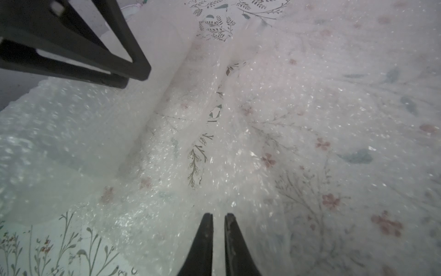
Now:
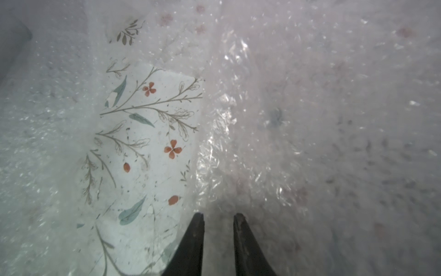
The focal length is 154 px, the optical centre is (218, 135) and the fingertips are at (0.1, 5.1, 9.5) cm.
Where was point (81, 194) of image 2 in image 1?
[186, 177]
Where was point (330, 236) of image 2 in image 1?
out of view
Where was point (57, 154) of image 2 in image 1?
[174, 143]
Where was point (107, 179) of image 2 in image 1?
[208, 170]
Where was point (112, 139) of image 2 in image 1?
[213, 141]
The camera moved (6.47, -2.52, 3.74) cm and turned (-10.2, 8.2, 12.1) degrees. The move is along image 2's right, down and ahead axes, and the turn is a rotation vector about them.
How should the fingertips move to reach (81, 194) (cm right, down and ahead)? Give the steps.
In image 1: (186, 177)
Lens distortion: small
With the camera's turn undone = (186, 177) rotated by (10.2, -8.2, -12.1) degrees = (171, 158)
Disparity in x = 171 - 81 = 90 px
Pixels from centre = 171 - 218 = -47 px
Depth = (focal length × move right - pixels from centre × move ahead) / disparity = (154 × 6.47 - (-47) × 3.74) / 90 = (996.38 - (-175.78)) / 90 = 1172.16 / 90 = 13.0 cm
Right of the camera ≈ -11.5 cm
Down from the camera ≈ 4.6 cm
Offset = (right, down, depth) - fingertips = (-11.5, 4.6, 13.0) - (0.1, 5.1, 9.5) = (-11.6, -0.5, 3.5) cm
Is that point where the fingertips would close? no
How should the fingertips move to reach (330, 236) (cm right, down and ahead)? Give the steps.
In image 1: out of view, so can't triangulate
Depth ≈ 9.2 cm
Right of the camera ≈ 6.7 cm
Down from the camera ≈ 5.6 cm
Offset = (right, down, depth) - fingertips = (6.7, 5.6, 9.2) - (0.1, 5.1, 9.5) = (6.6, 0.5, -0.3) cm
Is that point where the fingertips would close? no
